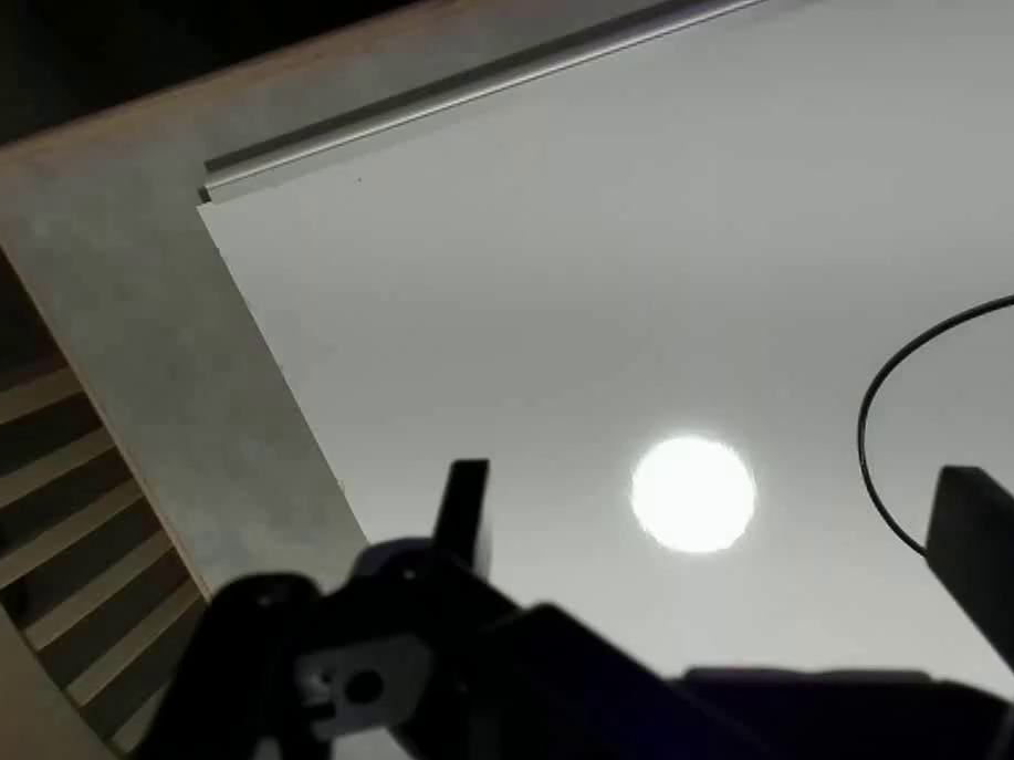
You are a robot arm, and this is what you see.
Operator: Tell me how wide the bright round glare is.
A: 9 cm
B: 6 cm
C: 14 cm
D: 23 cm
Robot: A
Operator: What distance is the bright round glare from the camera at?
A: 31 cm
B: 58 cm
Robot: B
